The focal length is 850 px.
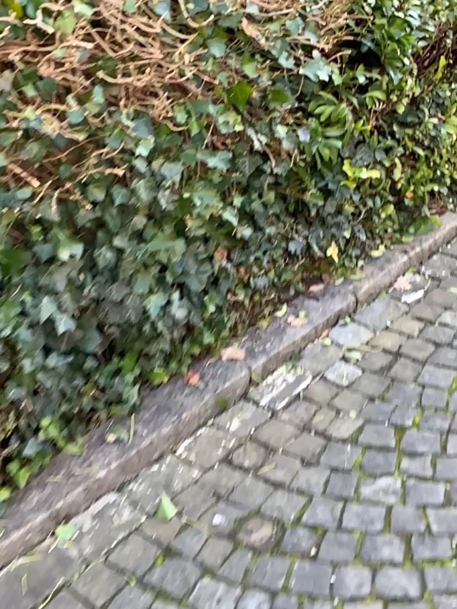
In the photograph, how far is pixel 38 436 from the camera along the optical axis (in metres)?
2.22

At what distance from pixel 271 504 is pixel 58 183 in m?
0.98

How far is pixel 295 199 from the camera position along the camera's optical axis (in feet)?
9.16

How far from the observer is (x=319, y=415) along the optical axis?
2513 millimetres

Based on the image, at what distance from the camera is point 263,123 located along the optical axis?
2563 millimetres

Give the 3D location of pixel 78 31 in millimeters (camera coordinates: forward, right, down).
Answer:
(1967, -358, -650)

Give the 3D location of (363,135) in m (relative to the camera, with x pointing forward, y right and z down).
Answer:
(3.01, 0.49, -0.61)

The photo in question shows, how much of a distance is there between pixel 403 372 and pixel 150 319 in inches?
32.1

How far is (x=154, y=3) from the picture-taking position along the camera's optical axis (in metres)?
2.26

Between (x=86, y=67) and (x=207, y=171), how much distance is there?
0.54 m

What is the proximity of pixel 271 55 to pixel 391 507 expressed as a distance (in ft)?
4.29

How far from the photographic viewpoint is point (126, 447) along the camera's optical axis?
7.80 feet

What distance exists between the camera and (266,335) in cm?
279

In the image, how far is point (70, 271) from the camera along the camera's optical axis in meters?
2.16

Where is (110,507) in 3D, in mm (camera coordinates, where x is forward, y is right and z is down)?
(2235, -301, 516)

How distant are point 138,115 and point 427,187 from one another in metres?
1.60

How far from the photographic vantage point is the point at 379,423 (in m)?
2.47
